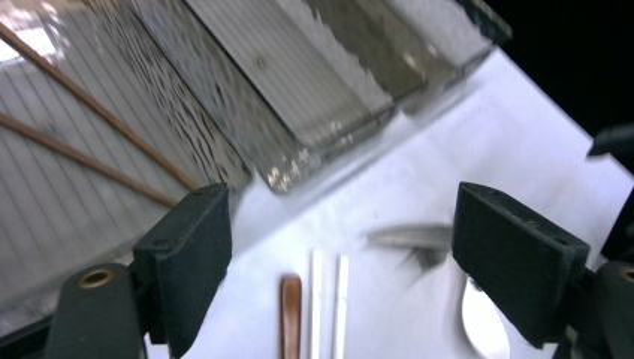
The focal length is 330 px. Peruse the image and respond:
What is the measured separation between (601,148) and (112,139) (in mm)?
372

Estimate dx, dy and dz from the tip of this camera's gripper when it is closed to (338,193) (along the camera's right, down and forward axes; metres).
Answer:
(0.010, 0.005, 0.181)

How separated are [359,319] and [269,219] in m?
0.10

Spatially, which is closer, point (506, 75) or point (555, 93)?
point (506, 75)

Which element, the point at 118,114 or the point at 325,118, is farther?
the point at 325,118

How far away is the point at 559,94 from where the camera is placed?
2.639ft

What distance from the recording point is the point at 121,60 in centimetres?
27.6

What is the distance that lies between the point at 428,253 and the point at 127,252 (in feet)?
0.80

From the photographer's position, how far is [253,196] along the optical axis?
0.27 m

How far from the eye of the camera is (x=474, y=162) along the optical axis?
1.241ft

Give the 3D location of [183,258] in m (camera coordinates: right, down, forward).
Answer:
(-0.028, 0.016, 0.068)

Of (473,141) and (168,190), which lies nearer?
(168,190)

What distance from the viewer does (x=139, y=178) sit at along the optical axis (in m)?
0.24

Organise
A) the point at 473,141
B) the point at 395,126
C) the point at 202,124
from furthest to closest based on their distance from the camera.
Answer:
the point at 473,141 > the point at 395,126 > the point at 202,124

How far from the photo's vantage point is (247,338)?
0.22 metres

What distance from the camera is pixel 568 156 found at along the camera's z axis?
45.1 centimetres

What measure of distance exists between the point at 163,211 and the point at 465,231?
0.21m

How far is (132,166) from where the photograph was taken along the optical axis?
23.9 cm

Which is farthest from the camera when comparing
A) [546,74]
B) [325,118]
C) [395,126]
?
[546,74]

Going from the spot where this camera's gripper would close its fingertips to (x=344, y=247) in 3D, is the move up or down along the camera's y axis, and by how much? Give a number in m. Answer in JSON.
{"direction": "down", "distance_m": 0.049}

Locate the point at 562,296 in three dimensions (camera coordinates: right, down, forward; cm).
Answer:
(5.1, 2.4, 6.7)

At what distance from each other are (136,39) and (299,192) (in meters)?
0.17

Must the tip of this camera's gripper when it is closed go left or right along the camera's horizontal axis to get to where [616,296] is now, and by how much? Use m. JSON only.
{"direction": "right", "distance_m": 0.043}

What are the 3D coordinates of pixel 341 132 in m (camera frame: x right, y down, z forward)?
(0.017, -0.033, 0.226)

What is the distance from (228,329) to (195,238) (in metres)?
0.17

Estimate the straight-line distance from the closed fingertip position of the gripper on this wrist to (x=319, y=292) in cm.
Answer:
15.6

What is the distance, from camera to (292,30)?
36.8 centimetres
